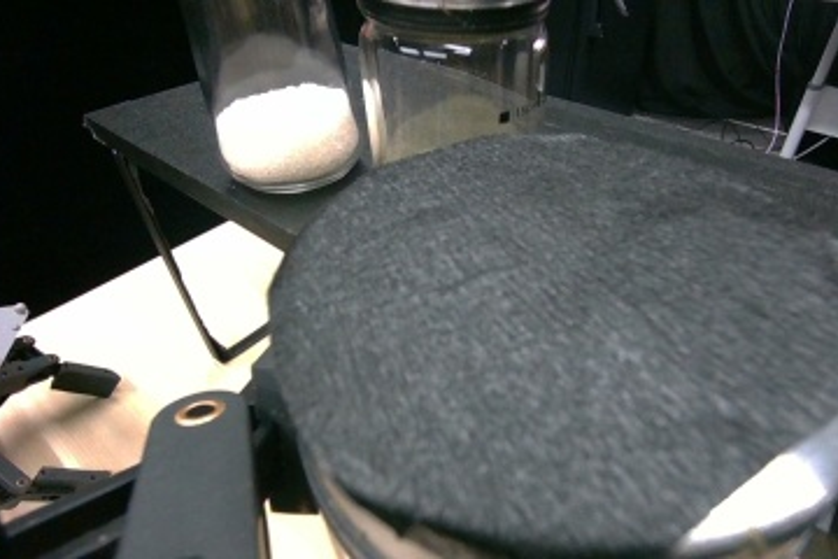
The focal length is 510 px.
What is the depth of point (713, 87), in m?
1.98
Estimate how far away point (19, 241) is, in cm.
102.0
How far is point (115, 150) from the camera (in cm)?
30.2
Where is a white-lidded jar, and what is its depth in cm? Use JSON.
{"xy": [261, 40], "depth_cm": 19.2}
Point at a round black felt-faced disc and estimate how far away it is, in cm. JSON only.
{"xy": [562, 425], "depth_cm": 5.5}
